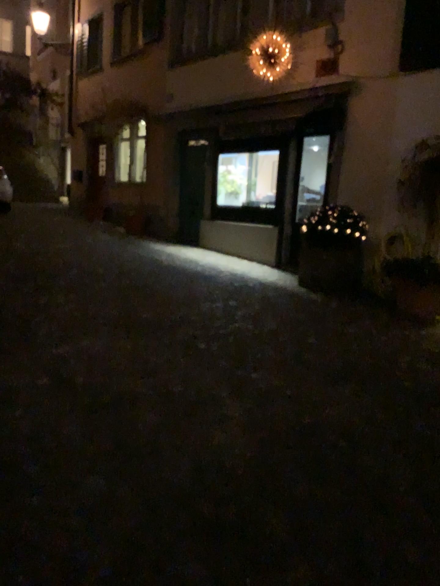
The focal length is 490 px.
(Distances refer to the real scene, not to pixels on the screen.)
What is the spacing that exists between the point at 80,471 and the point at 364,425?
163 centimetres

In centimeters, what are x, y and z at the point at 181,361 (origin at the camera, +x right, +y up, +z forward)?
(-29, -57, 373)

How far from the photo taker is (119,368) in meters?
3.50

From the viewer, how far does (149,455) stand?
247cm

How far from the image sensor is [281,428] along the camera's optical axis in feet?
9.32

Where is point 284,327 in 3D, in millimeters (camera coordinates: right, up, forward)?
(635, -399, 4812)

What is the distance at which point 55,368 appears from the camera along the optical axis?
342 centimetres

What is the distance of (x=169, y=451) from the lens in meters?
2.52

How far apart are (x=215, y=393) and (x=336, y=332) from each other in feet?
6.50

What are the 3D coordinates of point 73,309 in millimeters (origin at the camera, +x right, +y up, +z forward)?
(-1411, -218, 4773)

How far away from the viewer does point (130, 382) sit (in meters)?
3.29

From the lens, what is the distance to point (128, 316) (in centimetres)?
471

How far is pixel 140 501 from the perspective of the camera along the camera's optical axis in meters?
2.12

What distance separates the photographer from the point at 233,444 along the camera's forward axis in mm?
2625

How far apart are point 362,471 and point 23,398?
6.38 feet
